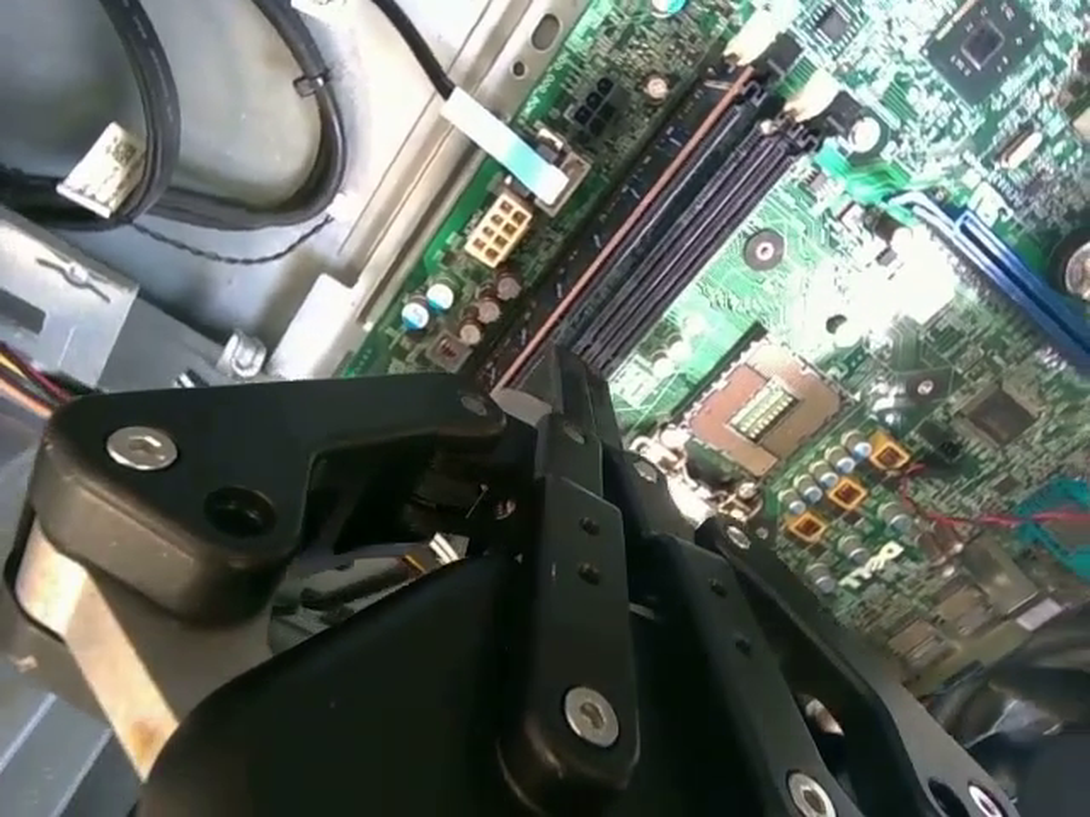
Input: Looking at the picture, what's the actual width of the square processor socket at (x=770, y=404)?
Output: 39 mm
Input: Please compute the straight-line distance between the square processor socket at (x=770, y=404) and the motherboard at (x=811, y=245).
Output: 52 mm
Input: what is distance of the motherboard to the camera
Output: 197 mm
